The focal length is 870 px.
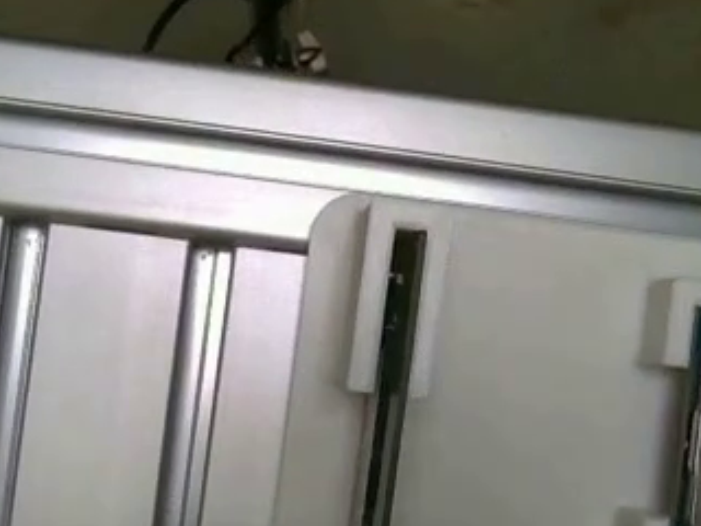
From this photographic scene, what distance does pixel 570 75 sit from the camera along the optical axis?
43.11 inches

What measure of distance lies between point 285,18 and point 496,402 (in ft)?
1.448

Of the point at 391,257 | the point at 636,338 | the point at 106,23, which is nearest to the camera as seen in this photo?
the point at 391,257

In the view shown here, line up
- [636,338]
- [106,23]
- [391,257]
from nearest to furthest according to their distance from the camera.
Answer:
[391,257] → [636,338] → [106,23]

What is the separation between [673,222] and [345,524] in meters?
0.098

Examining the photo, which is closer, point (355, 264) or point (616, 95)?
point (355, 264)

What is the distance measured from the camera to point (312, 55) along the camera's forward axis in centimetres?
68.8

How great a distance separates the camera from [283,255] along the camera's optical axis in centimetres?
18.4

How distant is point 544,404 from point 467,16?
98.3 centimetres

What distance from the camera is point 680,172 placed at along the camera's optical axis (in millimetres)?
194

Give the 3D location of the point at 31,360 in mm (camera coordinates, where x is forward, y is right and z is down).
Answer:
(178, -68, 21)

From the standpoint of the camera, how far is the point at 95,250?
182 millimetres

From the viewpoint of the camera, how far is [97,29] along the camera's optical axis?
41.55 inches

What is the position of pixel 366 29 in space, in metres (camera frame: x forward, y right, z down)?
(1.083, 0.019, -0.284)

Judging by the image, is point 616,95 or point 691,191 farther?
point 616,95

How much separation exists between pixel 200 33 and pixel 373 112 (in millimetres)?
927

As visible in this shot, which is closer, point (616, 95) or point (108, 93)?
point (108, 93)

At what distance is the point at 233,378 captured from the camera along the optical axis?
18.1 centimetres

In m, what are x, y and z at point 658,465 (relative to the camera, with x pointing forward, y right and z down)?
(0.175, 0.062, 0.041)

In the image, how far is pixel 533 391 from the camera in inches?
6.94

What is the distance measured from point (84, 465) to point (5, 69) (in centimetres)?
8.6

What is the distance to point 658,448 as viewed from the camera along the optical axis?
6.92 inches

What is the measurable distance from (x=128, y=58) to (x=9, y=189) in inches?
1.49
